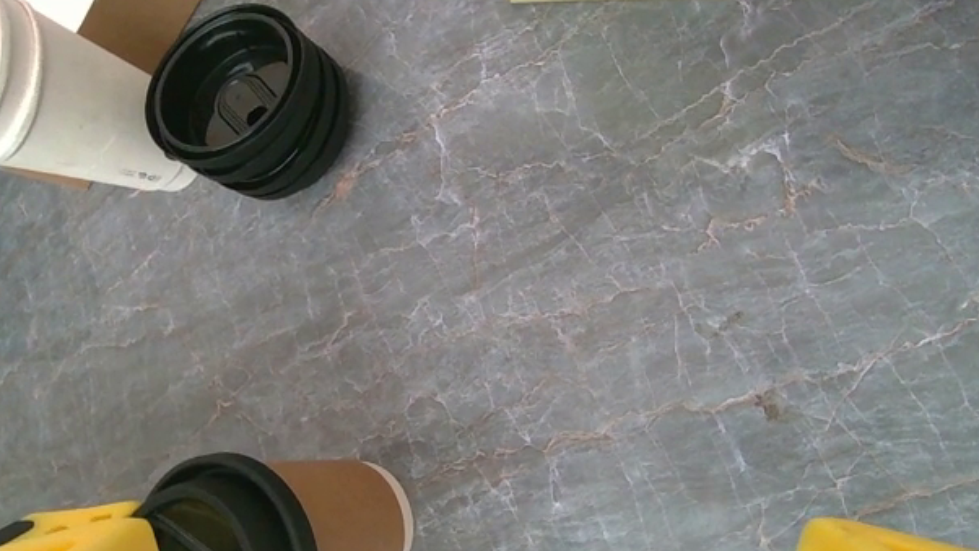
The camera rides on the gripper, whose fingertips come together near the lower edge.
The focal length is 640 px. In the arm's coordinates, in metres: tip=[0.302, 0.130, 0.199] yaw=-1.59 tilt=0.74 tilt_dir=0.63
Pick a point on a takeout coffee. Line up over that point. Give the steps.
Takeout coffee: at (313, 548)
Where the gripper would land: (696, 442)
Error right in the picture ~ -0.119 m
Error up in the picture ~ -0.036 m
Picture right, in the arm's axes = (cos(yaw), sin(yaw)) = (cos(-1.59), sin(-1.59)) = (-0.019, -1.000)
Picture up, in the arm's axes = (-sin(yaw), cos(yaw)) = (1.000, -0.019)
Move = error right * picture right + error up * picture up = -0.119 * (-0.019, -1.000) + (-0.036) * (1.000, -0.019) = (-0.034, 0.120) m
New position = tip + move = (0.302, 0.130) + (-0.034, 0.120) = (0.268, 0.250) m
Length of the move = sqrt((-0.034)**2 + 0.120**2) = 0.125 m
Lined up before moving (within 0.02 m)? 0.125 >= 0.02, so no
